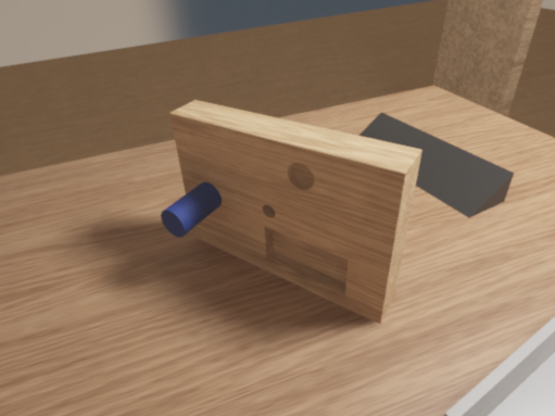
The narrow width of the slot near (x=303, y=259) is 0.032 meters.
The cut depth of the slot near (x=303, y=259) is 0.010 meters.
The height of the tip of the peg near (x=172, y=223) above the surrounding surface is 0.040 meters.
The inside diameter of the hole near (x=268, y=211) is 0.010 meters.
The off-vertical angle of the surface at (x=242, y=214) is 0 deg.
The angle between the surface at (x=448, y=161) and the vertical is 56 deg.
